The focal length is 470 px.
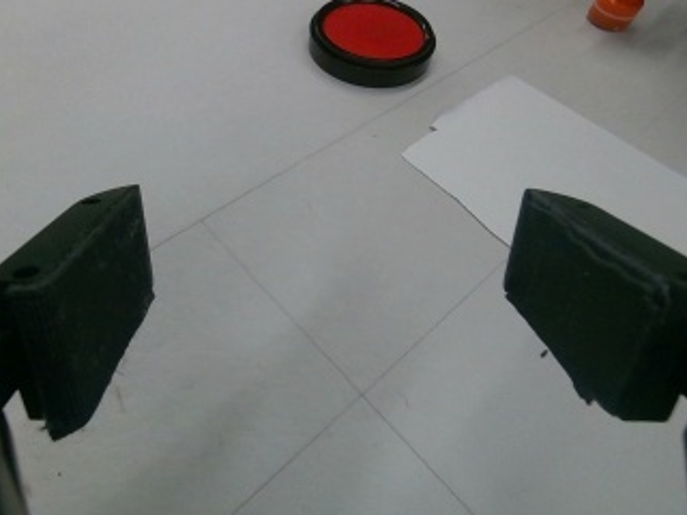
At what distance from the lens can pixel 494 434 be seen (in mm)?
156

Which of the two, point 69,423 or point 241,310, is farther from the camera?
point 241,310

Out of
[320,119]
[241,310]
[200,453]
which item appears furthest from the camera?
[320,119]

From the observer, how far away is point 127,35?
0.800ft

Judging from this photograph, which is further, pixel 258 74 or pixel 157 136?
pixel 258 74

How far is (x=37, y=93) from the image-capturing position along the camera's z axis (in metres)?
0.210

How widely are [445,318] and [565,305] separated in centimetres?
9.0

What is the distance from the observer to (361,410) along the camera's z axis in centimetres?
15.3

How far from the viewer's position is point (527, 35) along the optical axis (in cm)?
29.7

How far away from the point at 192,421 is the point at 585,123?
240 mm

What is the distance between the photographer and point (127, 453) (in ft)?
0.438

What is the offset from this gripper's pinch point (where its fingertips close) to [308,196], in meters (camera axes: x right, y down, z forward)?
(-0.010, -0.022, 0.092)

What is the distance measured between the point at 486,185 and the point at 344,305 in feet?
0.307

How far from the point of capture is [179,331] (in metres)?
0.157

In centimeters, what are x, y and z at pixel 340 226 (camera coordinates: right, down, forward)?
(-0.2, -1.3, 19.4)

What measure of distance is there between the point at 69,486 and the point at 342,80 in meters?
0.214

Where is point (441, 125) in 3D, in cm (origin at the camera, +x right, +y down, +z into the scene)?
(4.8, -6.6, 23.8)

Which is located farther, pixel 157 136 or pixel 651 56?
pixel 651 56

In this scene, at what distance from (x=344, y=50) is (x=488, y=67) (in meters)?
0.087

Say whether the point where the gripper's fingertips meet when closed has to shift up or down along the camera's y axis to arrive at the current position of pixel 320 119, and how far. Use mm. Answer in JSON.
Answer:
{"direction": "up", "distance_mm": 63}

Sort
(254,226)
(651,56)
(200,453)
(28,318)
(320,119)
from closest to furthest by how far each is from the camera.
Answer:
(28,318) < (200,453) < (254,226) < (320,119) < (651,56)

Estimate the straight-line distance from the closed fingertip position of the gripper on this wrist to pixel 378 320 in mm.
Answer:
73

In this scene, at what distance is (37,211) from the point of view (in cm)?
17.4

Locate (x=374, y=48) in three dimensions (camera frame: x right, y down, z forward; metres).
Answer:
(0.016, -0.110, 0.246)

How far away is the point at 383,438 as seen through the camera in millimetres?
149

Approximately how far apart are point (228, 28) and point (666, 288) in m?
0.257

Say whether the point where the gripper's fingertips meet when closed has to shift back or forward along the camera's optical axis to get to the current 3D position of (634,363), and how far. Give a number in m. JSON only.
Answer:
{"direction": "back", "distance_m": 0.033}
